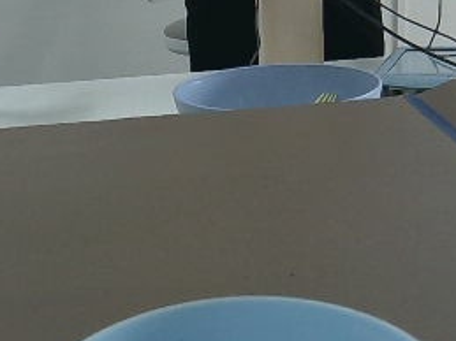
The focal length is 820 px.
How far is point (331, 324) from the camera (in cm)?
17.0
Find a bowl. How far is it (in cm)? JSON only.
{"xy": [254, 87], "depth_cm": 84.7}
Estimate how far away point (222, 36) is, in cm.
147.6
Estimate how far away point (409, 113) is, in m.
0.631
